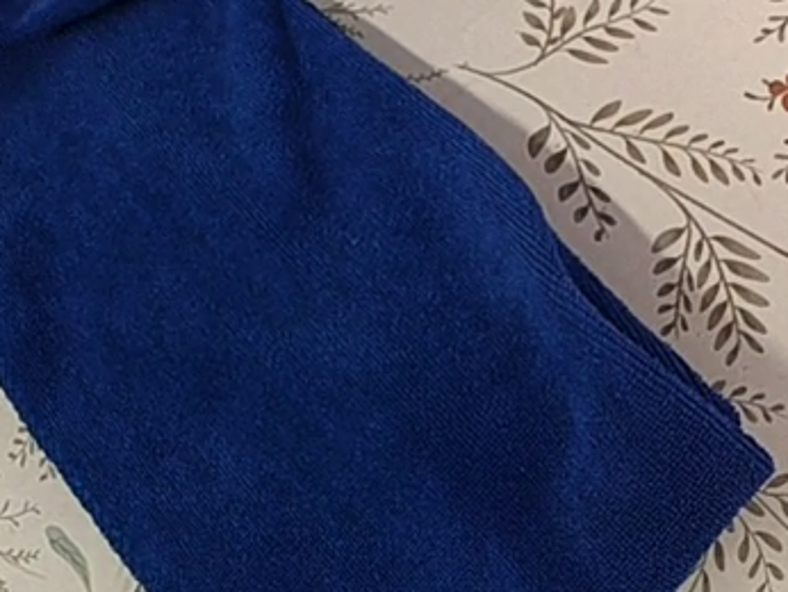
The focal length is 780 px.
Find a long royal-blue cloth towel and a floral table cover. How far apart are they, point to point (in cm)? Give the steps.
Long royal-blue cloth towel: at (390, 456), depth ≈ 18.0 cm
Floral table cover: at (759, 42), depth ≈ 18.4 cm
Offset across the image ≈ 15.3 cm
Depth offset = 18.4 - 18.0 = 0.4 cm
Straight-line distance = sqrt(offset across the image^2 + depth offset^2) = sqrt(15.3^2 + 0.4^2) = 15.3 cm
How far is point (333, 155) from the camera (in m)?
0.197
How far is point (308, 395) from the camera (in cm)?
18.7
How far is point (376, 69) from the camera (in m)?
0.201
